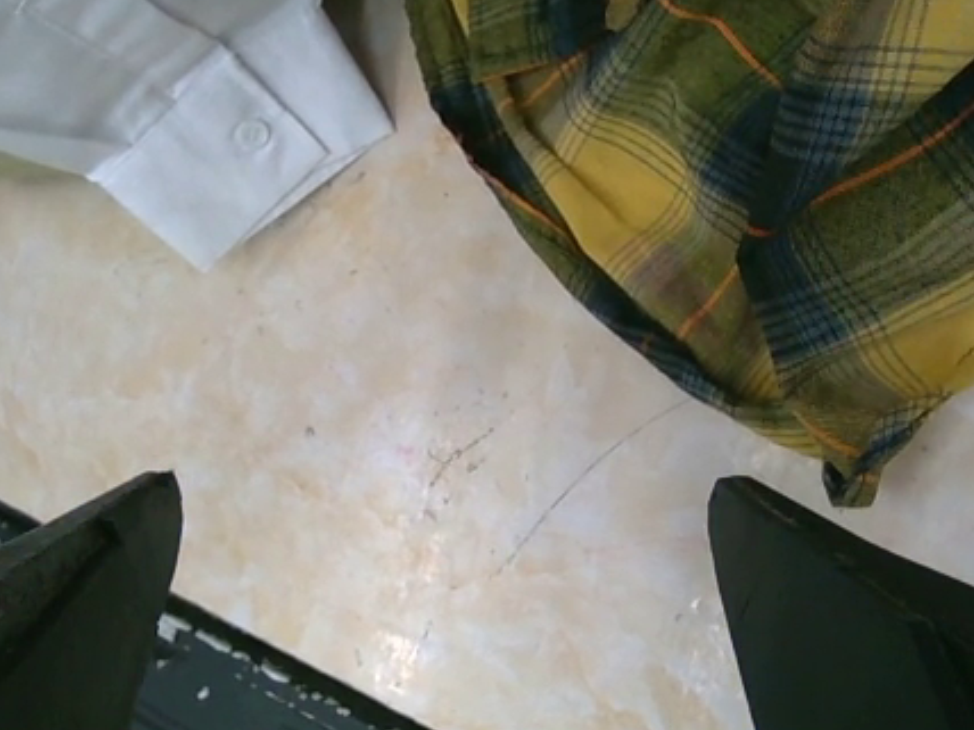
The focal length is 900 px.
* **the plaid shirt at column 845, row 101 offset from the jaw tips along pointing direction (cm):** 9.8
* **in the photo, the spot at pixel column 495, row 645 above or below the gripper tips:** below
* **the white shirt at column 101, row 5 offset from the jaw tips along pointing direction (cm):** 16.5
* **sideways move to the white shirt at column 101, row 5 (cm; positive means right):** -10.2
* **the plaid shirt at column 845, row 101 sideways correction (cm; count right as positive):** +9.1
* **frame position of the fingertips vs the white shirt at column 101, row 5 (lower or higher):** lower
